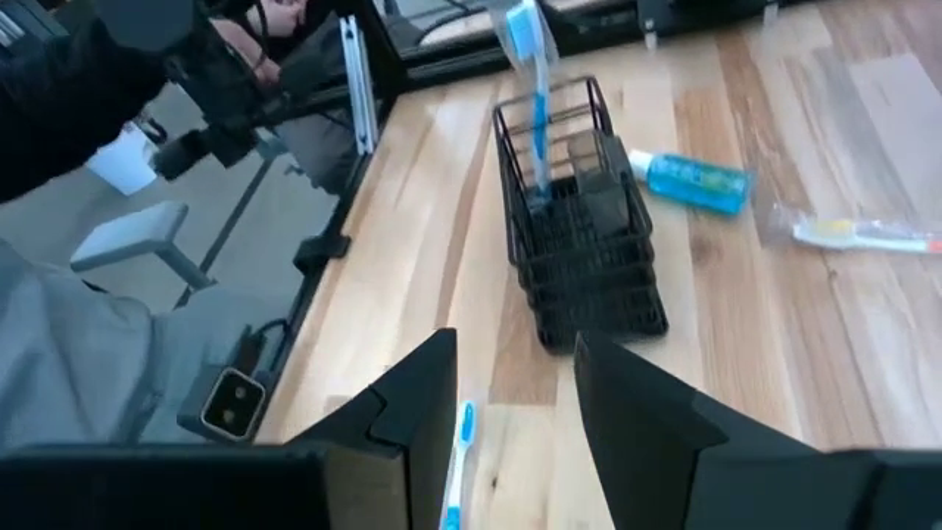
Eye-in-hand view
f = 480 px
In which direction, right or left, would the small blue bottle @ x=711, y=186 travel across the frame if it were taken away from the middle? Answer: right
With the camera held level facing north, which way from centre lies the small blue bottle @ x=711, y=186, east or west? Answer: east
